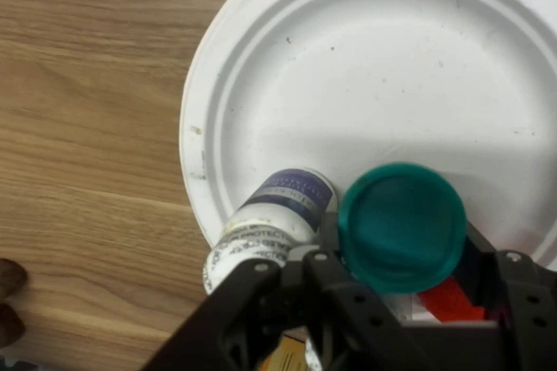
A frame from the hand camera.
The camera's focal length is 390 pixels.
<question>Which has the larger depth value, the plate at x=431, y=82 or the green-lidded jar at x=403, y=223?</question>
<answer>Between the plate at x=431, y=82 and the green-lidded jar at x=403, y=223, the object deeper in the scene is the plate.</answer>
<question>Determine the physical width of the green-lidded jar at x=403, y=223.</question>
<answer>The real-world width of the green-lidded jar at x=403, y=223 is close to 49 millimetres.</answer>
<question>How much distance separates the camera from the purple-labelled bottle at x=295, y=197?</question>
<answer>The picture puts the purple-labelled bottle at x=295, y=197 at a depth of 167 millimetres.</answer>
